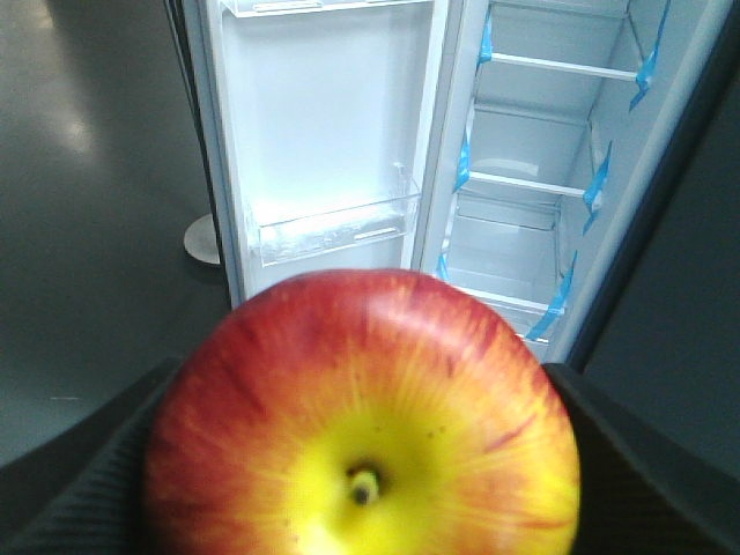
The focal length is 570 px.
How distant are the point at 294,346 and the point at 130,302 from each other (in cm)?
179.5

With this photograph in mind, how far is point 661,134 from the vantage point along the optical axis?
0.931 meters

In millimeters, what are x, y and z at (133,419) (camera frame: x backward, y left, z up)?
(-88, 36, -24)

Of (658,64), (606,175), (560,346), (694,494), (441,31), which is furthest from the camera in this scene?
(560,346)

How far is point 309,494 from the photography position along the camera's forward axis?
0.268ft

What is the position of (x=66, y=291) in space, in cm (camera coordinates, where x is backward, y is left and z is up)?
(-175.6, 91.7, -9.6)

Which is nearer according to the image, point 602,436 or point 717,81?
point 602,436

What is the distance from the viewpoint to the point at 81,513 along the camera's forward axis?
0.071 meters

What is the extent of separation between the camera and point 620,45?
124.9 centimetres

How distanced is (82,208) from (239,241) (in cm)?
142.6

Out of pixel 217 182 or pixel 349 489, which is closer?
pixel 349 489

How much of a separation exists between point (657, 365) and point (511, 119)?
67.3 centimetres

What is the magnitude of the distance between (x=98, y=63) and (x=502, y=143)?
91.28 inches

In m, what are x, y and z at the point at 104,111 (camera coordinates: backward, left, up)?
(-2.560, 1.169, 0.663)

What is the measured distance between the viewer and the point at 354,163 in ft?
2.989

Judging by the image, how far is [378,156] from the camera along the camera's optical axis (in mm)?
922

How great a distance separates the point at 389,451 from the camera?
3.37 inches

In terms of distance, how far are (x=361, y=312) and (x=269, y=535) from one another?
0.034 metres

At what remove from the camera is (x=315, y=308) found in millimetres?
90

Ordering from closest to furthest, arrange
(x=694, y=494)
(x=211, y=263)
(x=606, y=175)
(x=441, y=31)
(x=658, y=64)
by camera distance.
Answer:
(x=694, y=494), (x=441, y=31), (x=658, y=64), (x=606, y=175), (x=211, y=263)

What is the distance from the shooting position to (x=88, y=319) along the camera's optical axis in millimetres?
1675

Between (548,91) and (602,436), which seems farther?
(548,91)

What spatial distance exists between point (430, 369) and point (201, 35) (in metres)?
0.704
